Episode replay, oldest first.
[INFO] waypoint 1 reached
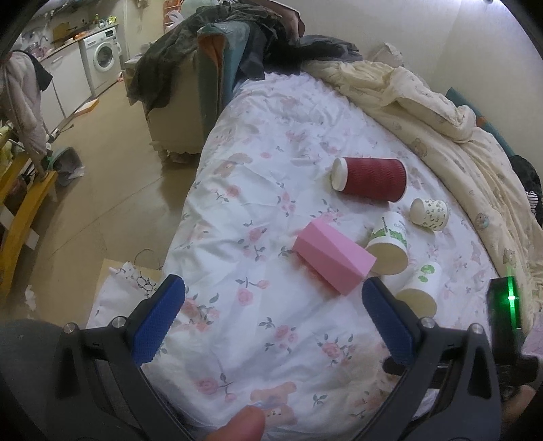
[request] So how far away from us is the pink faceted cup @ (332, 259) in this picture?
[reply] About 235 millimeters.
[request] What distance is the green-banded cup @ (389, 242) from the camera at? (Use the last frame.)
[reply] About 244 millimeters.
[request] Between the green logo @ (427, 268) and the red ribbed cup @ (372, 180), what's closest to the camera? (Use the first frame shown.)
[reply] The green logo.
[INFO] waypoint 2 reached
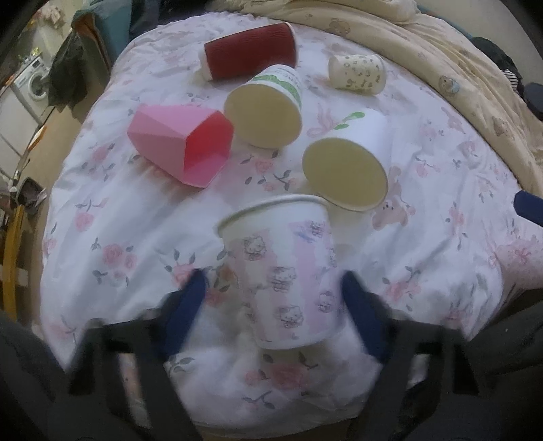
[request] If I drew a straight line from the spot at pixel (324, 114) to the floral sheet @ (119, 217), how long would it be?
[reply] About 246 millimeters.
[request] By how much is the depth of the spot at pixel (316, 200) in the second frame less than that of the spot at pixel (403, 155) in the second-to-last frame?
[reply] 382 millimeters.
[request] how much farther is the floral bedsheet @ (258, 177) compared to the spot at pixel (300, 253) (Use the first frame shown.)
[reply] About 44 millimeters.
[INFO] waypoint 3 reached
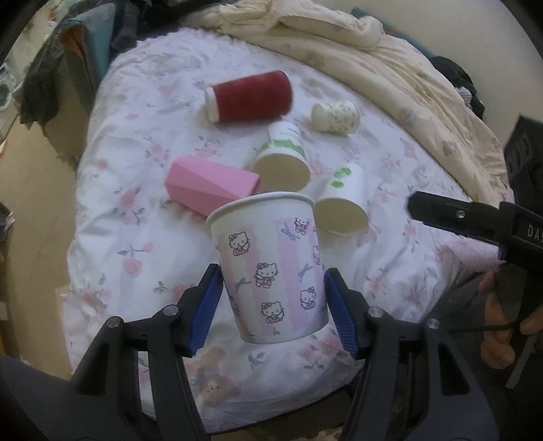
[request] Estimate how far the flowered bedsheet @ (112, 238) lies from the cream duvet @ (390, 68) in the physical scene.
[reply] About 862 millimeters.
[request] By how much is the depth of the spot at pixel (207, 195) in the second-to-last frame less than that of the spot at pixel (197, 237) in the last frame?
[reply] 45 millimeters.
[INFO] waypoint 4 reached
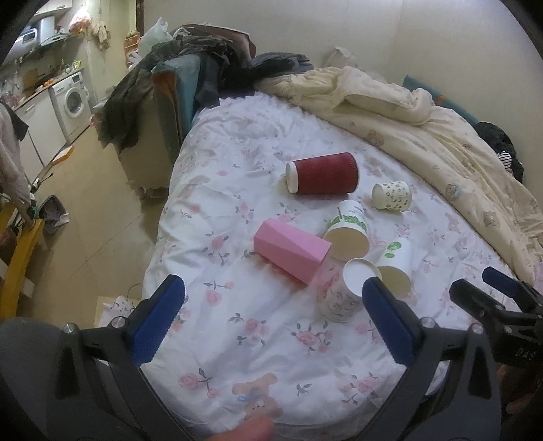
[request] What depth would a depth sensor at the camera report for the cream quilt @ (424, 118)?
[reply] About 591 millimeters.
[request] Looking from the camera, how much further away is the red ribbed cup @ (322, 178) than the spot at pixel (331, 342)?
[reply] About 143 millimeters.
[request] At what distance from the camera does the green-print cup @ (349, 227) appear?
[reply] About 274 millimeters.
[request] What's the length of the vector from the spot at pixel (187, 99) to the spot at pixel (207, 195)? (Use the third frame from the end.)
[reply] About 155 millimeters.
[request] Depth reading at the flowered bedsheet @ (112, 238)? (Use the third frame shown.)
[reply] About 178 millimeters.
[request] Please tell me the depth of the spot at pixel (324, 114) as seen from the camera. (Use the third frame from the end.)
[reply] About 223 millimeters.
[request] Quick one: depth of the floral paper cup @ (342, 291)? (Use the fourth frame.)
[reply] About 215 millimeters.
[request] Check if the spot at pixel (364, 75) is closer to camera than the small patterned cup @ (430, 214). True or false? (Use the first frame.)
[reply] False.
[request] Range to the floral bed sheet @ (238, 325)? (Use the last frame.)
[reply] About 218 millimeters.
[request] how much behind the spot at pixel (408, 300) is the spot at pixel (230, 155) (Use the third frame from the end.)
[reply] About 63 millimeters.
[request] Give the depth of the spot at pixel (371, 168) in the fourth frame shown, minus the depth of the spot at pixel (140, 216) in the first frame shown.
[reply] -287 millimeters.
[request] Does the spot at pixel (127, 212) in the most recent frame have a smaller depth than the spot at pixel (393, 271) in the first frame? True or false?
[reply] False.
